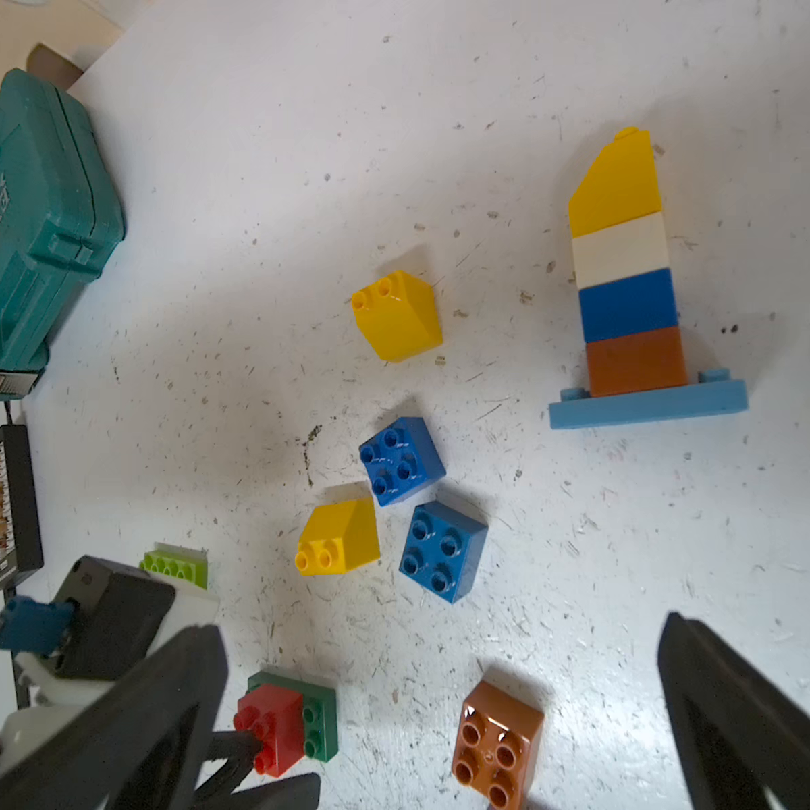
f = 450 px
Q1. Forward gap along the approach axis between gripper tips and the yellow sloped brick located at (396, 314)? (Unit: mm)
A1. 152 mm

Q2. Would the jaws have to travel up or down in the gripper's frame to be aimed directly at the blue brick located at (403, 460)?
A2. down

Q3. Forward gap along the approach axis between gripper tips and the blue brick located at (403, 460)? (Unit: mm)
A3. 120 mm

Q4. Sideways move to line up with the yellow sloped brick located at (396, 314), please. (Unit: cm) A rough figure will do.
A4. left by 2 cm

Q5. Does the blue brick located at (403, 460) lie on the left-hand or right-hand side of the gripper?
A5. left

